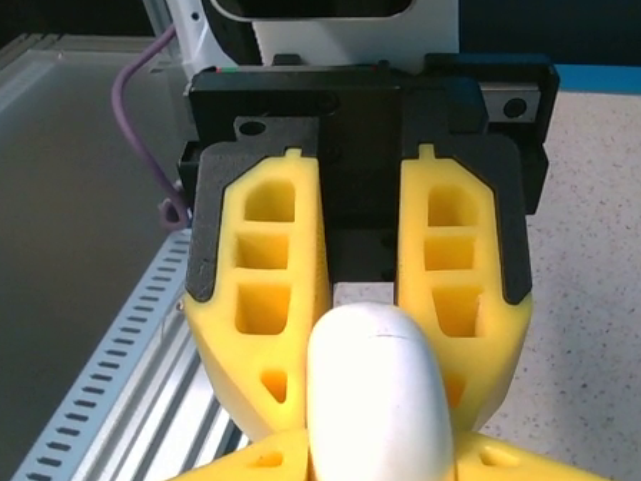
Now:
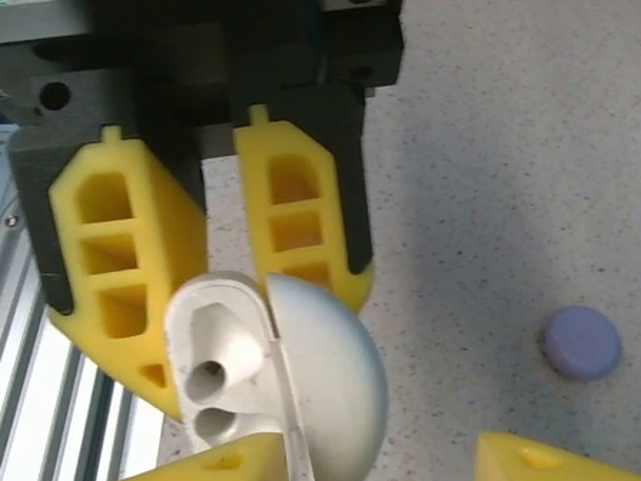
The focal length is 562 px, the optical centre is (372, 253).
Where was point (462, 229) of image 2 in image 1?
[590, 362]
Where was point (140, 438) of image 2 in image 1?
out of view
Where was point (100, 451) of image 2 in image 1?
out of view
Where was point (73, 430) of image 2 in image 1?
out of view
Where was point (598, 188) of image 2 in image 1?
out of view
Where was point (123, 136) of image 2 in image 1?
moved
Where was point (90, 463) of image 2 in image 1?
out of view
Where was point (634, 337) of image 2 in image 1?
out of view
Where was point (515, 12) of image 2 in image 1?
out of view
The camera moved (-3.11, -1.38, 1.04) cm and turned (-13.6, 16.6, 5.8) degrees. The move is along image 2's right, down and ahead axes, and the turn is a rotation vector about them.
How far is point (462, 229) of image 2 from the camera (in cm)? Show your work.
Same point in image 1: (590, 362)
Lens distortion: small
With the camera's turn undone = (590, 362) rotated by (13.6, -16.6, -5.8) degrees = (418, 211)
Parallax in x = 418 - 462 = -44 px
Pixels from centre = 418 - 372 = 46 px
Depth = (focal length × move right - pixels from centre × move ahead) / parallax = (562 × (-3.11) - 46 × 1.04) / (-44) = (-1747.82 - 47.84) / (-44) = -1795.66 / (-44) = 40.8 cm
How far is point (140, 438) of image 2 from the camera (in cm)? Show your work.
Same point in image 1: out of view, so can't triangulate
Estimated depth ≈ 32.2 cm
